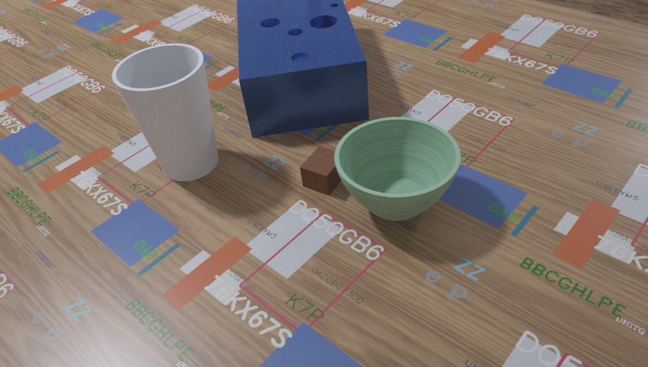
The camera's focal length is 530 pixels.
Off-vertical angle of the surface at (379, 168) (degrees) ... 33 degrees
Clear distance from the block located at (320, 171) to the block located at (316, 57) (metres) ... 0.052 meters
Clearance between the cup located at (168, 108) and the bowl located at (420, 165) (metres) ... 0.108 meters
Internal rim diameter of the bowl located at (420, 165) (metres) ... 0.080 meters
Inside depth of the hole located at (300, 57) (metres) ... 0.003 meters
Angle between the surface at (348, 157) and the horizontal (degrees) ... 70 degrees
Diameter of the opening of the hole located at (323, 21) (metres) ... 0.026 meters
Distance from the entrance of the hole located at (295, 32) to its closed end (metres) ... 0.006 meters
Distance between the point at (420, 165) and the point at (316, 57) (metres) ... 0.130 meters
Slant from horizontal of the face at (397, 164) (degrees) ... 57 degrees
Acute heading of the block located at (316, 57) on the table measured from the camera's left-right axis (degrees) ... 82 degrees
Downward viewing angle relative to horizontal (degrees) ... 42 degrees
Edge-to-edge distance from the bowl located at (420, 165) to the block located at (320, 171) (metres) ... 0.013 meters
